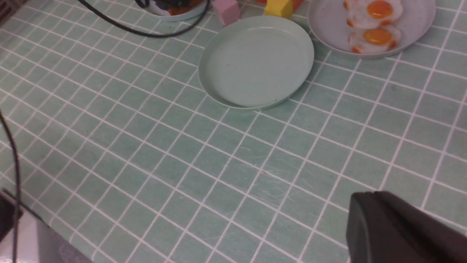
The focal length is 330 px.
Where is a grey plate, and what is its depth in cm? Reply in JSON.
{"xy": [258, 55], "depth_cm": 55.1}
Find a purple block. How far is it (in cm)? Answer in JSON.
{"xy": [227, 11], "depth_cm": 57.4}
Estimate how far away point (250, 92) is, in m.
0.518
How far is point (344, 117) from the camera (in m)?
0.463
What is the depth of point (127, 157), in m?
0.519
